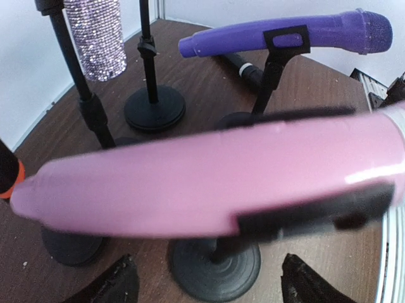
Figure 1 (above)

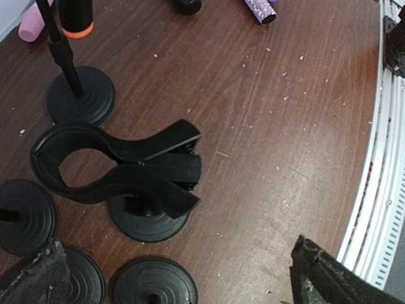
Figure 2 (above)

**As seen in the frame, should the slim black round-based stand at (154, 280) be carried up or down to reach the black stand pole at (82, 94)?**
up

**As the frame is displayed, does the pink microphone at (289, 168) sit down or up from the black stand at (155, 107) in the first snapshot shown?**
down

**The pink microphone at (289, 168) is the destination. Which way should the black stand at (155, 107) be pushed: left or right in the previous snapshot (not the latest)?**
right

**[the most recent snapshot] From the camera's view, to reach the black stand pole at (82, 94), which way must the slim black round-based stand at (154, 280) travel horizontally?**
left

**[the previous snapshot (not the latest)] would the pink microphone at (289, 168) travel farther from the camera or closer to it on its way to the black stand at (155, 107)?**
farther

